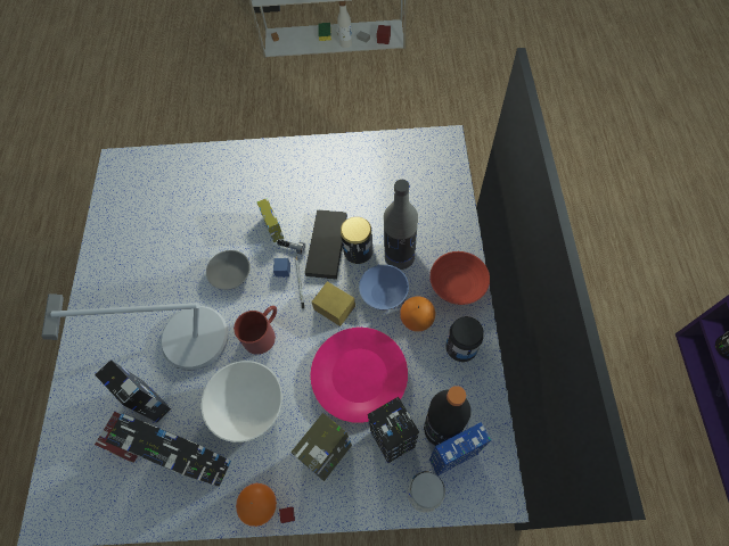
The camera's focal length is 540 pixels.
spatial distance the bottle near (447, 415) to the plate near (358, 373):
0.31 m.
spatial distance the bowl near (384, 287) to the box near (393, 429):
0.41 m.
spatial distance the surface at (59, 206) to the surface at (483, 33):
2.07 m.
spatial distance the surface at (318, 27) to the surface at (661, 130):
1.63 m.
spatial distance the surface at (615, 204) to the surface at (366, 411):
1.51 m.
